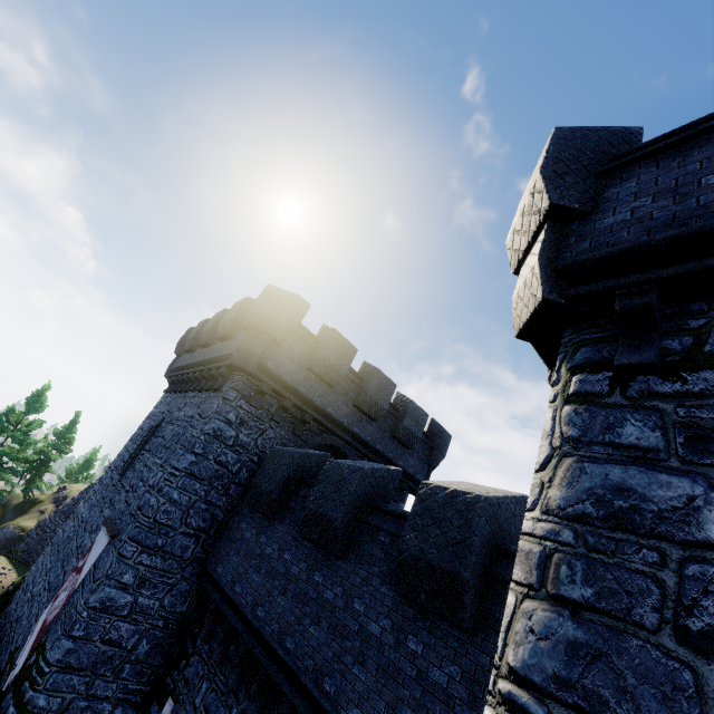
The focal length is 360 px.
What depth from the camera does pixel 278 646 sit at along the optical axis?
6.99 metres

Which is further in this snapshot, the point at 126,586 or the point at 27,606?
the point at 27,606

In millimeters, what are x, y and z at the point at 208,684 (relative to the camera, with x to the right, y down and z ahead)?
(-3481, 7653, 8344)

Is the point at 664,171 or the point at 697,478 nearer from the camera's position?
the point at 697,478

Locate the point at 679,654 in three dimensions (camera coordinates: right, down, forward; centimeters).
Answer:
(202, 186, 223)

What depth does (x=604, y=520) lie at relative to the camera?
2906mm

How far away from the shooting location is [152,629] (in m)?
9.82

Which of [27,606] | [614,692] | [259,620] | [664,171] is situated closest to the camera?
[614,692]

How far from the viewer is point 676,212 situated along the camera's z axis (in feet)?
12.0

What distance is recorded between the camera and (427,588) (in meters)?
5.39

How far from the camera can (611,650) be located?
2438 millimetres

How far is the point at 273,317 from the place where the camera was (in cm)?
1215

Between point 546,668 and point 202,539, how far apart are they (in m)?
10.7

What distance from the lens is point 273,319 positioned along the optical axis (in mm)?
12133

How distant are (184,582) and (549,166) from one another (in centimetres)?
1319

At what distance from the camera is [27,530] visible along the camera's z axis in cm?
3017

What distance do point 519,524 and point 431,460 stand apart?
36.3ft

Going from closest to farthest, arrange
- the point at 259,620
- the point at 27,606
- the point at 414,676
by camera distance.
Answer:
1. the point at 414,676
2. the point at 259,620
3. the point at 27,606

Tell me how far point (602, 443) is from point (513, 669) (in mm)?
1990

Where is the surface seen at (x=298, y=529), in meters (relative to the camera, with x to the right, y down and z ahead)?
(-1.43, 4.22, 8.73)

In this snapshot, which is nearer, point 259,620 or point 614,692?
point 614,692

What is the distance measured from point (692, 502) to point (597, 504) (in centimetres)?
61

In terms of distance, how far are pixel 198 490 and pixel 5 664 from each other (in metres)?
7.15
